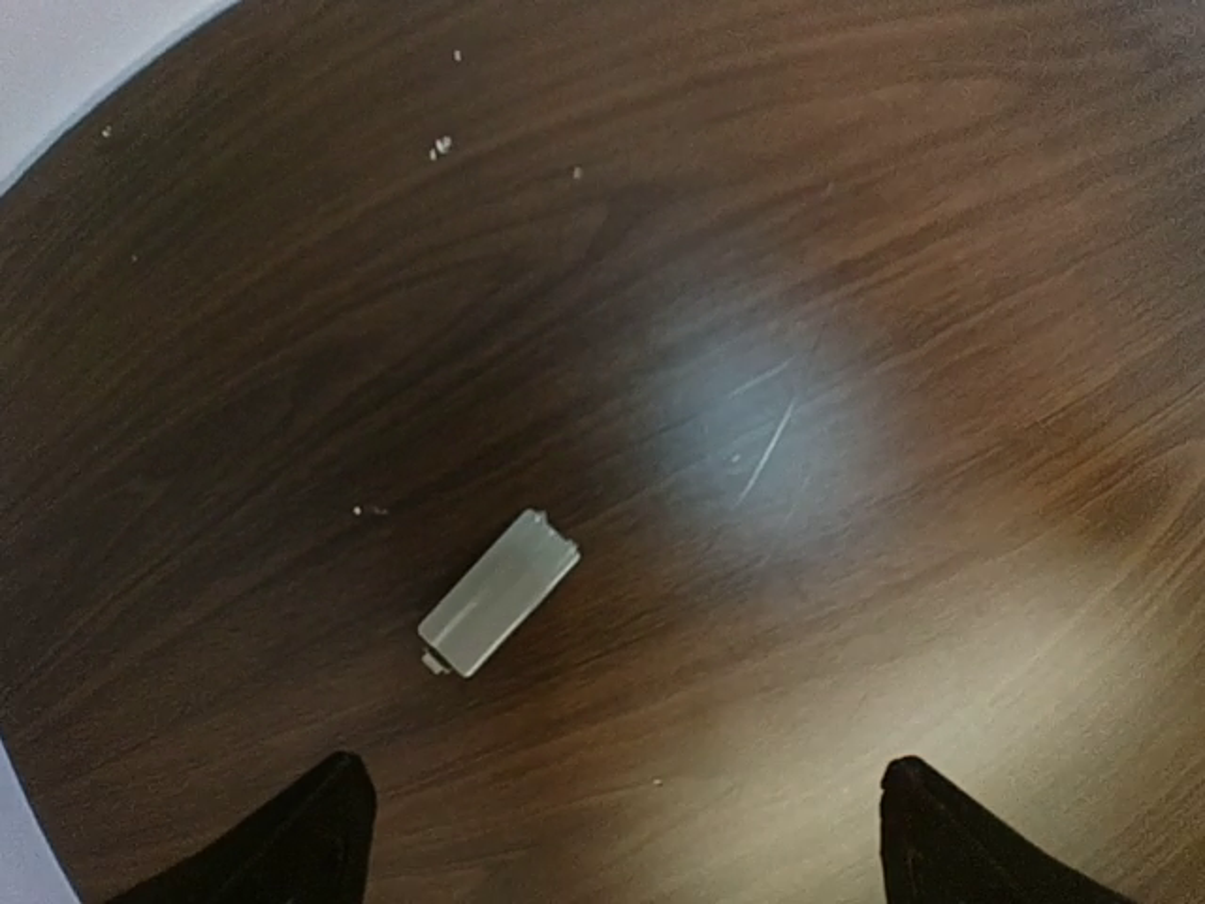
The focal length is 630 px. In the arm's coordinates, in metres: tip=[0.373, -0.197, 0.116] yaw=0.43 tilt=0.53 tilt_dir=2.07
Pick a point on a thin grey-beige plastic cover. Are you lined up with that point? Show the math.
Thin grey-beige plastic cover: at (492, 601)
Where the gripper would land: (639, 666)
Offset right in the image: about -0.048 m
Offset up in the image: about 0.021 m
Image right, in the arm's axes = (cos(yaw), sin(yaw)) = (cos(0.43), sin(0.43)) = (0.909, 0.417)
Image up, in the arm's axes = (-sin(yaw), cos(yaw)) = (-0.417, 0.909)
Move = offset right * image right + offset up * image up = -0.048 * (0.909, 0.417) + 0.021 * (-0.417, 0.909) = (-0.052, -0.001) m
New position = tip + move = (0.373, -0.197) + (-0.052, -0.001) = (0.321, -0.198) m
Length of the move = sqrt((-0.052)^2 + (-0.001)^2) = 0.052 m
Lined up (within 0.02 m)? 0.052 >= 0.02, so no
